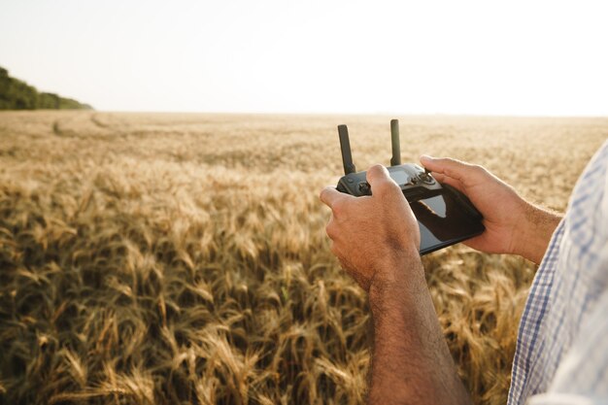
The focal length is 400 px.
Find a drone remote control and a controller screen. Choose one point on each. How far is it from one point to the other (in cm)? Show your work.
Drone remote control: pixel (421, 195), depth ≈ 46.1 cm
Controller screen: pixel (444, 221), depth ≈ 45.2 cm
Gap across the image ≈ 3.8 cm
Depth gap = 46.1 − 45.2 = 0.9 cm
Straight-line distance = √(gap across the image² + depth gap²) = √(3.8² + 0.9²) = 3.9 cm
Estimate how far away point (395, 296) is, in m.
0.297
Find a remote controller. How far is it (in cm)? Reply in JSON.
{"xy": [396, 171], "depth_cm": 46.5}
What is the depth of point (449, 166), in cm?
53.2
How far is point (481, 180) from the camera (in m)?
0.512
